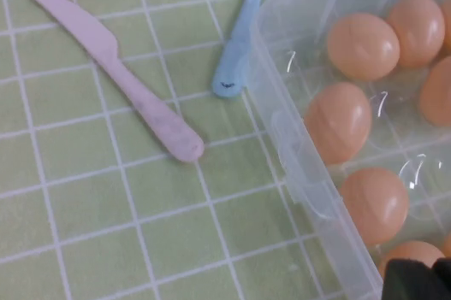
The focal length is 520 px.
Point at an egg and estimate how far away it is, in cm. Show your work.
Location: (362, 42)
Edge pixels: (327, 47), (399, 47)
Size in pixels = 399 − 327 = 72 px
Actual size ≈ 4.5 cm
Depth = focal length × actual size ÷ size in pixels = 520 × 4.5 ÷ 72 = 32.5 cm
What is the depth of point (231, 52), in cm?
35.9
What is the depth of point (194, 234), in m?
0.308
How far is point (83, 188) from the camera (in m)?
0.313
